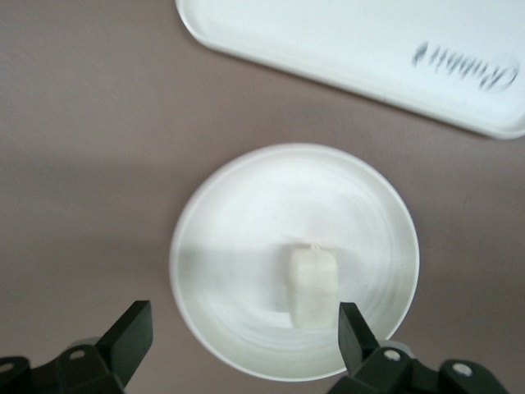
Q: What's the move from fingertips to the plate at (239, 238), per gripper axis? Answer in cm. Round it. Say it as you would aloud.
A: one centimetre to the left, two centimetres up and ten centimetres forward
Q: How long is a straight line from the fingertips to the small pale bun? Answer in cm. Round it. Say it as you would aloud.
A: ten centimetres
